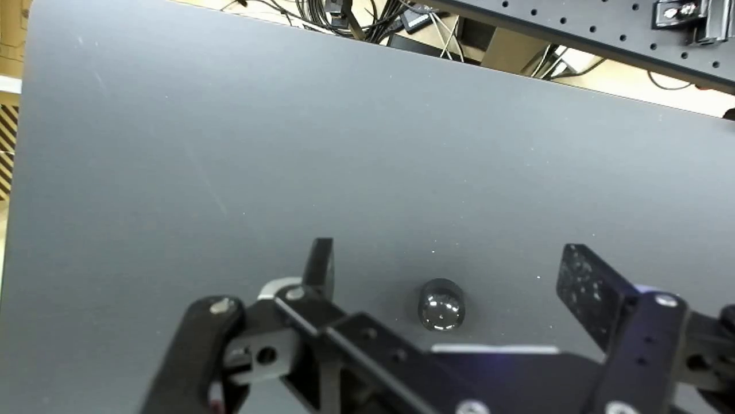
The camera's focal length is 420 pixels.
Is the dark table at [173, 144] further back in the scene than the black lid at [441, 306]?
Yes
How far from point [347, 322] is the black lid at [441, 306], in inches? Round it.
15 in
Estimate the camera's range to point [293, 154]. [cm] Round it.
51 cm
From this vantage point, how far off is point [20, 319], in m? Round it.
0.60 m
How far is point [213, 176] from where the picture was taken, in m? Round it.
0.53 m
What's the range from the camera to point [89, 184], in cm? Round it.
55 cm
